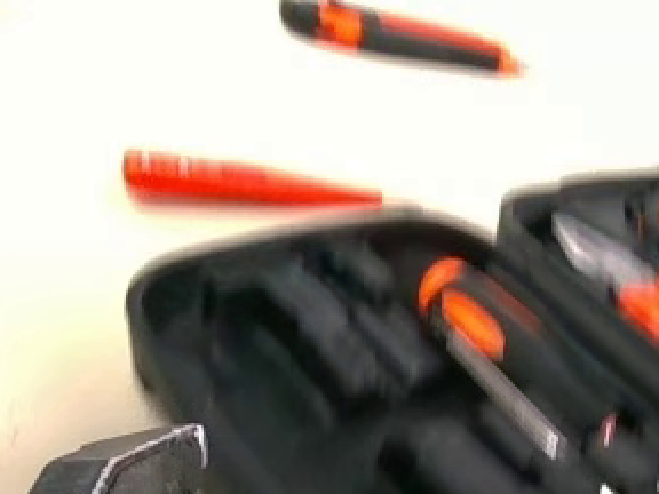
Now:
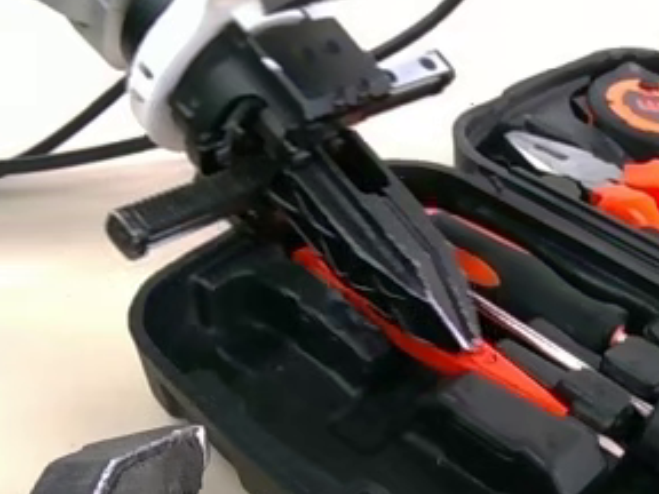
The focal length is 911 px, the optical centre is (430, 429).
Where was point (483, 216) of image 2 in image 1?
[507, 282]
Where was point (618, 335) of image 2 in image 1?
[608, 423]
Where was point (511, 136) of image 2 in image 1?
[557, 216]
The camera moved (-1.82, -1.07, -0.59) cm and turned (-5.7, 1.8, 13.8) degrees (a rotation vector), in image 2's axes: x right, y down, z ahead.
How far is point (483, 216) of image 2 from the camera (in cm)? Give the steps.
Same point in image 1: (507, 282)
Lens distortion: small
Corrected for the turn = (507, 282) rotated by (5.7, -1.8, -13.8) degrees = (431, 177)
Parallax in x = 431 - 483 = -52 px
Pixels from centre = 431 - 430 = 1 px
Depth = (focal length * move right - pixels from centre * move ahead) / parallax = (911 * (-1.82) - 1 * (-0.59)) / (-52) = (-1658.02 - (-0.59)) / (-52) = -1657.43 / (-52) = 31.9 cm
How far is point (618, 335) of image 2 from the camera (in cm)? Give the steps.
Same point in image 1: (608, 423)
Lens distortion: small
Corrected for the turn = (608, 423) rotated by (5.7, -1.8, -13.8) degrees = (563, 294)
Parallax in x = 563 - 618 = -55 px
Pixels from centre = 563 - 430 = 133 px
Depth = (focal length * move right - pixels from centre * move ahead) / parallax = (911 * (-1.82) - 133 * (-0.59)) / (-55) = (-1658.02 - (-78.47)) / (-55) = -1579.55 / (-55) = 28.7 cm
